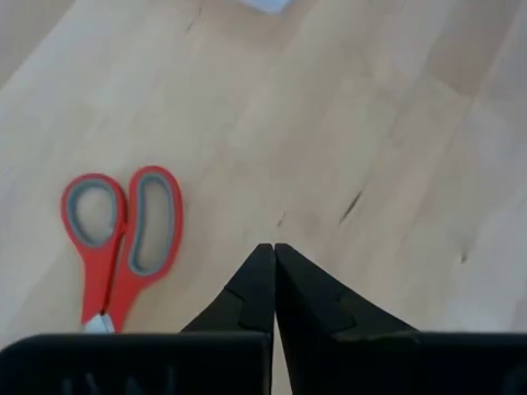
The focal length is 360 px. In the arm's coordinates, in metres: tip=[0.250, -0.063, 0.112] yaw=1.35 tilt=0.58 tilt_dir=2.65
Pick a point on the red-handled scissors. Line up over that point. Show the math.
Red-handled scissors: at (121, 241)
Spot straight below the gripper: (221, 269)
Gap right in the image ≈ -0.064 m
Gap up in the image ≈ 0.017 m
Image right, in the arm's axes = (cos(yaw), sin(yaw)) = (cos(1.35), sin(1.35)) = (0.219, 0.976)
Image up, in the arm's axes = (-sin(yaw), cos(yaw)) = (-0.976, 0.219)
Move = gap right * image right + gap up * image up = -0.064 * (0.219, 0.976) + 0.017 * (-0.976, 0.219) = (-0.031, -0.059) m
Goal = tip + move = (0.250, -0.063) + (-0.031, -0.059) = (0.219, -0.122) m
Length of the move = sqrt((-0.031)^2 + (-0.059)^2) = 0.067 m
Lined up to begin with (within 0.02 m)? 0.067 >= 0.02, so no
